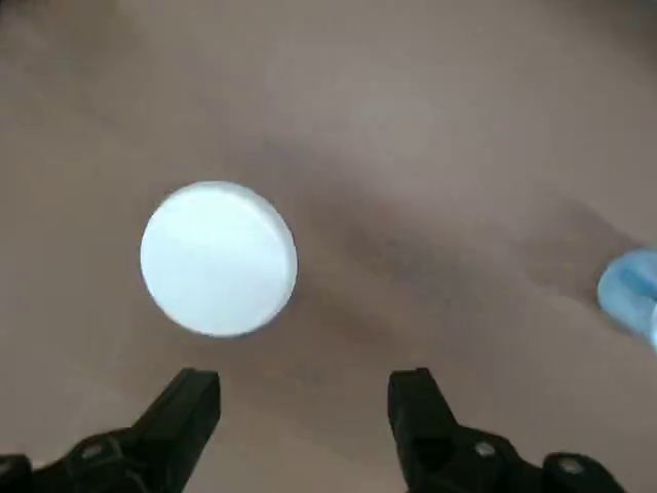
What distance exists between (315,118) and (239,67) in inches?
3.78

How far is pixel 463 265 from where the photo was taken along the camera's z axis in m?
0.431

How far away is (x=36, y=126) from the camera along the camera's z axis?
0.457m

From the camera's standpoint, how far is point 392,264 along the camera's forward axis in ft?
1.444

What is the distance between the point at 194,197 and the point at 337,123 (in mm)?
170

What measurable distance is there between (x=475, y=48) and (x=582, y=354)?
34.5 cm

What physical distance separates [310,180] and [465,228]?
17.4 centimetres

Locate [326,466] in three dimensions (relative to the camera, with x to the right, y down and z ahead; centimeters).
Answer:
(-0.6, 28.0, 51.2)

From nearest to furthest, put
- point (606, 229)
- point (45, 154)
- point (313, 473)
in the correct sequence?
1. point (606, 229)
2. point (45, 154)
3. point (313, 473)

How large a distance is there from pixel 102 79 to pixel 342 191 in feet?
0.963

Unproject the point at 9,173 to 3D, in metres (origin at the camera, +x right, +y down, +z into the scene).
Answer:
(-0.388, -0.094, 0.474)

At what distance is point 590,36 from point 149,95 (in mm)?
448

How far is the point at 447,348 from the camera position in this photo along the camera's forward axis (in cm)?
45.5

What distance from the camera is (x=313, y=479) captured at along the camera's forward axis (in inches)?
20.42

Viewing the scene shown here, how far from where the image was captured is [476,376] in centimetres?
45.7

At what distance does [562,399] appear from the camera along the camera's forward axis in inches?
17.75

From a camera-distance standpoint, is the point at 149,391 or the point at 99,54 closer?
the point at 99,54

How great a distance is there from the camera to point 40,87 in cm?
44.6

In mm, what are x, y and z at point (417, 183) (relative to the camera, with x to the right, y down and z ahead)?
(90, -71, 418)

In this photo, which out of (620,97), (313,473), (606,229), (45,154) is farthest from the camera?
(313,473)

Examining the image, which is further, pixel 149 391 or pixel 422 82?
pixel 149 391

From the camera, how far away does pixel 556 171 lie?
39.8 cm

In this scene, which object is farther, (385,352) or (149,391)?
(149,391)
